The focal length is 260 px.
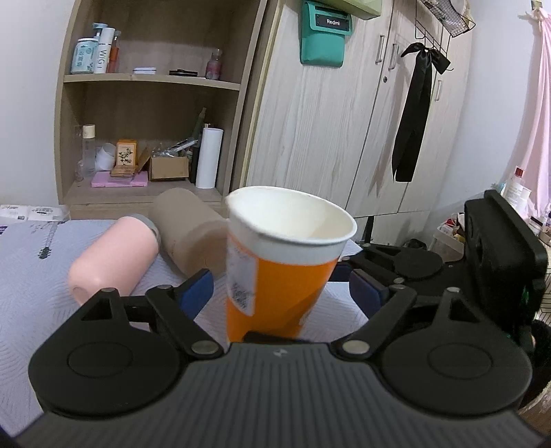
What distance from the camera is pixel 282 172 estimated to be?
2.175 feet

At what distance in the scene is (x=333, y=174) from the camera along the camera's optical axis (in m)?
0.739

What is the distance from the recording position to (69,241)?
24.6cm

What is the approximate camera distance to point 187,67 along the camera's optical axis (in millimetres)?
704

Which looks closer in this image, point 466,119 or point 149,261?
point 149,261

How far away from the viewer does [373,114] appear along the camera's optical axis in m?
0.710

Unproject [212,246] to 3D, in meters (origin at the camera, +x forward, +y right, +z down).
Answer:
(0.248, -0.066, 0.033)

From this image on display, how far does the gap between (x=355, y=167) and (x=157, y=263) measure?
657 millimetres

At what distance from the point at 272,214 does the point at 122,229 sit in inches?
6.17

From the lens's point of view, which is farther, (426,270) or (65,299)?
(65,299)

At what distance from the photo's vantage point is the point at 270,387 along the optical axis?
46 millimetres

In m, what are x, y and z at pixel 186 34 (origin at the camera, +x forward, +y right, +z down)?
(0.646, -0.302, -0.583)

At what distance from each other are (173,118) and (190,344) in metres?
0.851

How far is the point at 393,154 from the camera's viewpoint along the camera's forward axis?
75.6 cm

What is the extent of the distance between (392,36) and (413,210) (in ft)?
2.491

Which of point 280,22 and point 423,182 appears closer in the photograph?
point 280,22

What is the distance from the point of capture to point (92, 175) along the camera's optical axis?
605 mm

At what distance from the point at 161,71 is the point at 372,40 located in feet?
2.159

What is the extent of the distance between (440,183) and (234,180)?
3.570ft

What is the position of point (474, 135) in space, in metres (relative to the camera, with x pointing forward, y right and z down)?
(0.997, 0.999, -0.403)

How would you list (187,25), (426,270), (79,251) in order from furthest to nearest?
(187,25), (79,251), (426,270)

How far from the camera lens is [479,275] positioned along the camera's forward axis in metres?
0.102

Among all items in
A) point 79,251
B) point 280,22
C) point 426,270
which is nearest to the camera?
point 426,270
